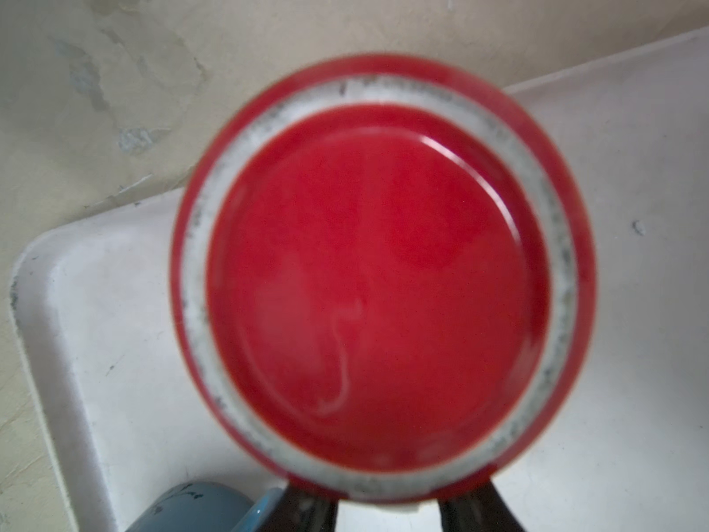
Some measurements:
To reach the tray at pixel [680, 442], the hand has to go right.
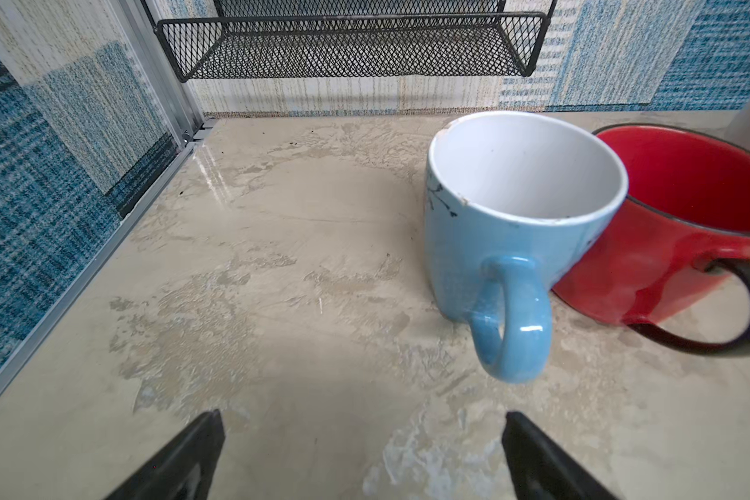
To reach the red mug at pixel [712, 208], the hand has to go right.
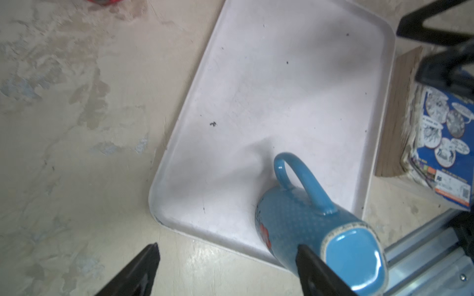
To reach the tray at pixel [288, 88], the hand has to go right.
